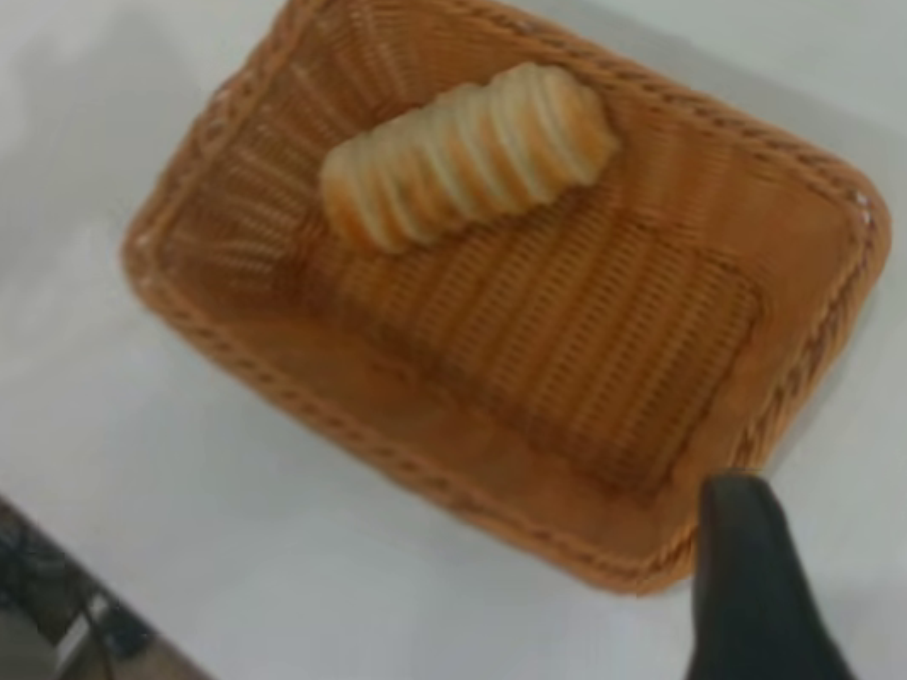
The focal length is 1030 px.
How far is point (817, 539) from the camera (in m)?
0.467
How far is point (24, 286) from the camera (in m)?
0.579
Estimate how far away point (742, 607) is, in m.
0.094
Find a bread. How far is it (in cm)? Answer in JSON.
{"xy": [490, 152], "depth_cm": 46.2}
